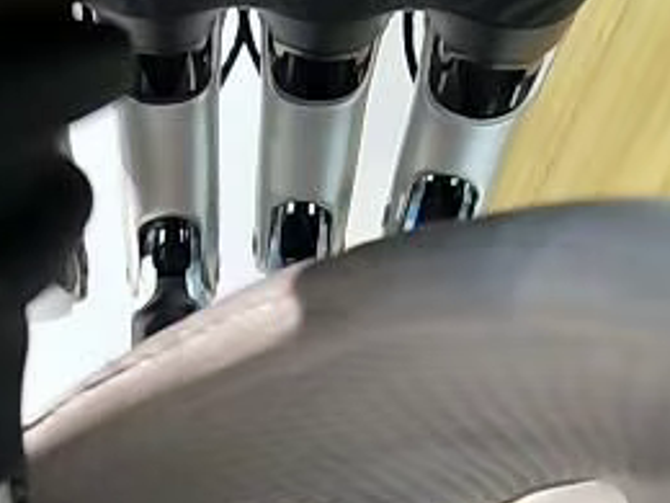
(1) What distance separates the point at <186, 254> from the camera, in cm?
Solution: 13.6 centimeters
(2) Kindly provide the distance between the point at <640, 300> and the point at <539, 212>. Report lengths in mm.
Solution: 15 millimeters
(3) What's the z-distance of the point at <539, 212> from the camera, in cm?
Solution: 9.5 centimeters
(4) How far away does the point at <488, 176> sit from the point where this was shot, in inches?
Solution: 5.1 inches
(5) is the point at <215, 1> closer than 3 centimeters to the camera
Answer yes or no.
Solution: no
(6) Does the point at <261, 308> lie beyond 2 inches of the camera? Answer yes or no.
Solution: yes
